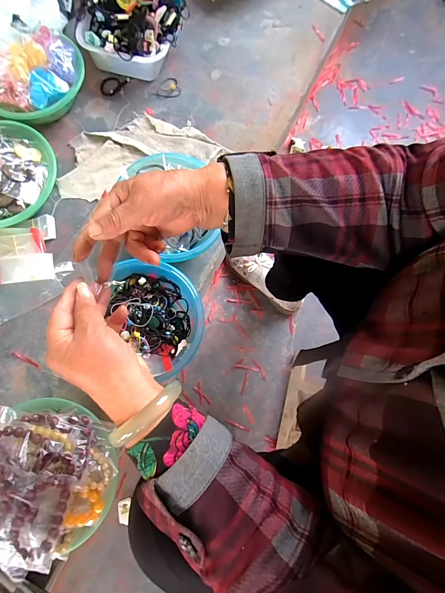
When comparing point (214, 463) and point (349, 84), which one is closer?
point (214, 463)

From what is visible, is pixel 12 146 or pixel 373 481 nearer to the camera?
pixel 373 481

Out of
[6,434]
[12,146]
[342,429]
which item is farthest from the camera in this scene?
[12,146]

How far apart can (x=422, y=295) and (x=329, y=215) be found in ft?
0.33

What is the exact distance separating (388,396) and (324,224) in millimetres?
160

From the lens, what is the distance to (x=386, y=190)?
11.70 inches

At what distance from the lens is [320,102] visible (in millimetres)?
1028

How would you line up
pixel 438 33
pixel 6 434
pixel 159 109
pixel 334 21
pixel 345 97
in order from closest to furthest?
pixel 6 434, pixel 159 109, pixel 334 21, pixel 345 97, pixel 438 33

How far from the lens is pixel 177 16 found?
660 mm

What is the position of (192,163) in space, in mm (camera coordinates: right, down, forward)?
(-72, -265, 595)

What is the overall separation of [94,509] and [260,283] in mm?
576

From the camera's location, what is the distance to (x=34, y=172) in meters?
0.54

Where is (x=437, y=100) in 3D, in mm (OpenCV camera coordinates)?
(661, -626, 1102)

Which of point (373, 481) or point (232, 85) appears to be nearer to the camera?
point (373, 481)

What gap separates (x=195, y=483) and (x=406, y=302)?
0.22 metres

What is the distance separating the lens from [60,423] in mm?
419

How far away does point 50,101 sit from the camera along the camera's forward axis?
59.0 cm

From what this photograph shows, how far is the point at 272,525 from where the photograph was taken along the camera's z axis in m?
0.22

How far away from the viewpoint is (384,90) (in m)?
1.08

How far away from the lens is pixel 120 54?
641 millimetres

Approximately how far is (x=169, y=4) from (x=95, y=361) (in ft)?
2.62

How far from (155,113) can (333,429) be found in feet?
2.48

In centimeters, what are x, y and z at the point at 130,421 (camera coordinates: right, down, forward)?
(-7.6, 9.9, 21.6)
